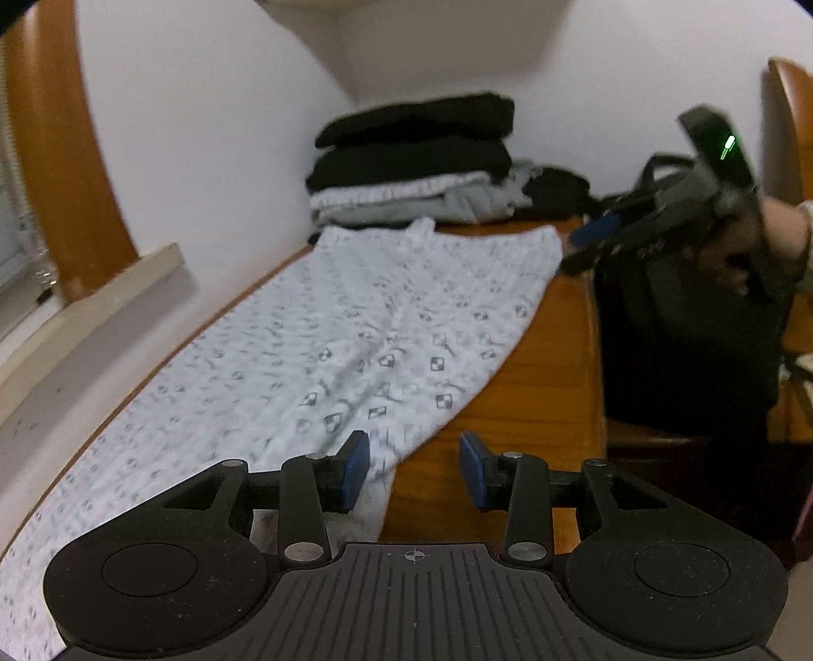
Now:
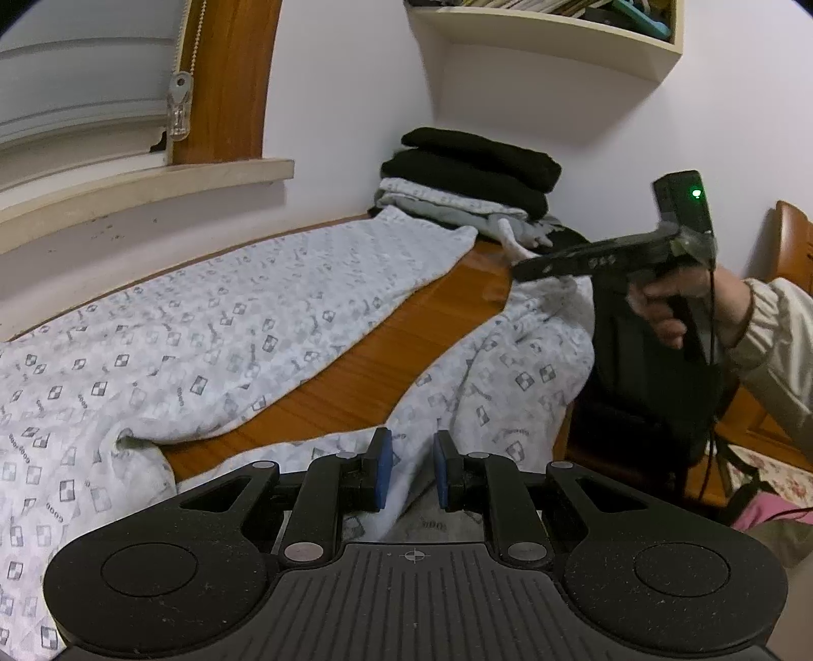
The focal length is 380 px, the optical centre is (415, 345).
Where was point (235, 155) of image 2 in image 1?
[107, 274]
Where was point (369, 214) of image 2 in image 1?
[309, 245]
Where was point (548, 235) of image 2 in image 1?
[524, 190]
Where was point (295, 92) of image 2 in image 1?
[151, 162]
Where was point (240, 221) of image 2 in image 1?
[153, 336]
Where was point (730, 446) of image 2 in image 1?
[801, 359]
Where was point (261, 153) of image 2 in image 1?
[137, 253]
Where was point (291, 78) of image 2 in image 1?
[138, 150]
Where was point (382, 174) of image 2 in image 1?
[309, 191]
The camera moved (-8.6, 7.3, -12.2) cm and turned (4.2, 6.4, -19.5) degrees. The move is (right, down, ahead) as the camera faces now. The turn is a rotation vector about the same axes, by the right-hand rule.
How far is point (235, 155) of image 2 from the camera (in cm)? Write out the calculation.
In image 1: (107, 274)
Lens distortion: too large to triangulate
Depth by eye ≈ 38.1 cm
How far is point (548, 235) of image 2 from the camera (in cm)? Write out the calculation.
In image 1: (524, 190)
Lens distortion: too large to triangulate
Depth by eye ≈ 68.4 cm
